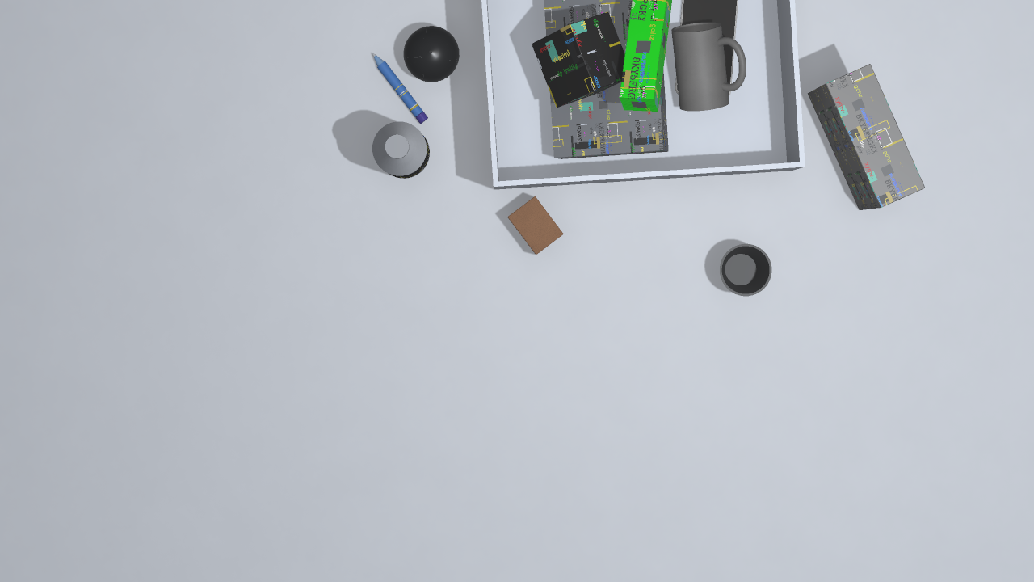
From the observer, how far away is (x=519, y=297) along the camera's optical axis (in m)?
3.740

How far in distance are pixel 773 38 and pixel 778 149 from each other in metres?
0.148

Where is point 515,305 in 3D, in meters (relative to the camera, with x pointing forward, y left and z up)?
(3.740, 0.002, -0.019)

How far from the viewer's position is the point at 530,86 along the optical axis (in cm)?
373.3

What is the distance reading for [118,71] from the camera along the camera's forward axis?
12.255 feet

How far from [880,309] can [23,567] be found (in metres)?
1.202

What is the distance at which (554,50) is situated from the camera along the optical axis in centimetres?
359.1

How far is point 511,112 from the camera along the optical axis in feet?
12.248

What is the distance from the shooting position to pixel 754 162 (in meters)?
3.734

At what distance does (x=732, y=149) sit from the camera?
3.734m

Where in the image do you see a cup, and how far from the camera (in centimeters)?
(746,270), 373.5 centimeters

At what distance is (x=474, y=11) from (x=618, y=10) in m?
0.206

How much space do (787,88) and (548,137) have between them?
12.81 inches

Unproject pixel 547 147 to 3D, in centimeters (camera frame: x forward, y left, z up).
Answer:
(373.4, -4.1, 19.2)

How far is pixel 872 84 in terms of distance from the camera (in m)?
3.511

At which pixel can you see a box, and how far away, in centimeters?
(535, 225), 367.7 centimeters
